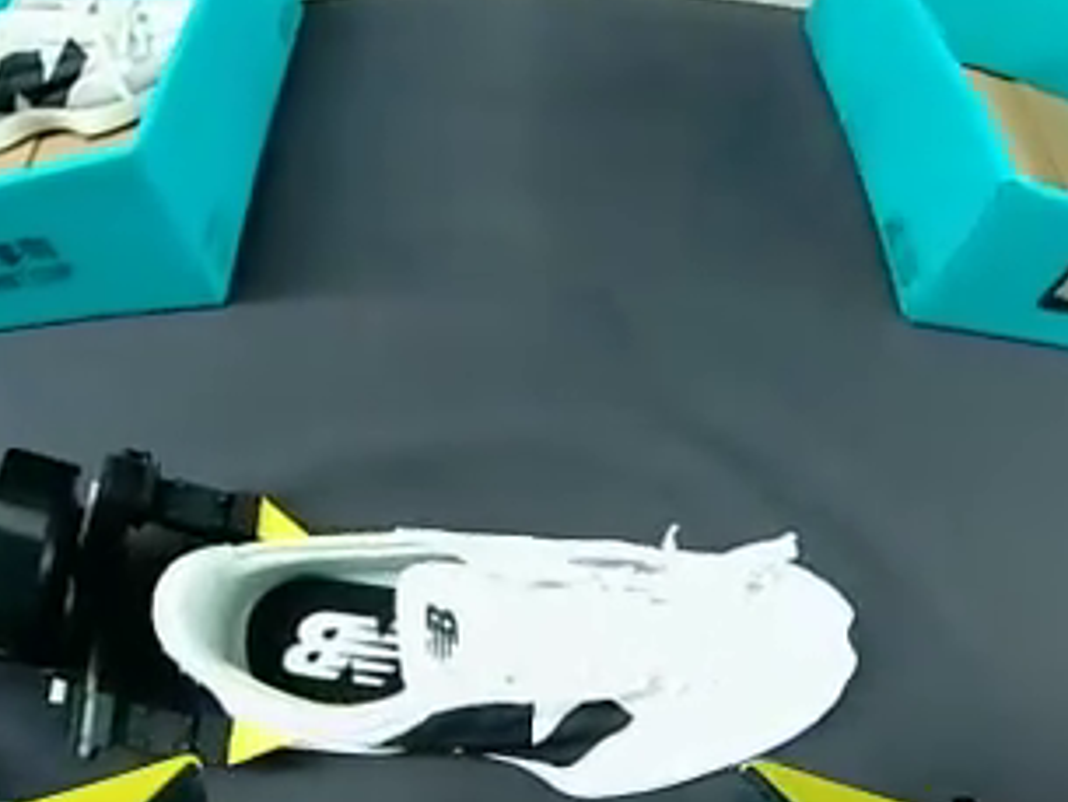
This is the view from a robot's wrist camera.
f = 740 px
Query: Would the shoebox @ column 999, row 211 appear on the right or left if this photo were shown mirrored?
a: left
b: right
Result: a
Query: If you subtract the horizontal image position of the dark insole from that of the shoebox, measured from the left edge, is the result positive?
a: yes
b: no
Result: a
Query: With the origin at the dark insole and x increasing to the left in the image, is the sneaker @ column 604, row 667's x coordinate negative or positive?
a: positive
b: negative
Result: b
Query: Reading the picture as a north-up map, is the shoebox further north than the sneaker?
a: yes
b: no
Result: a
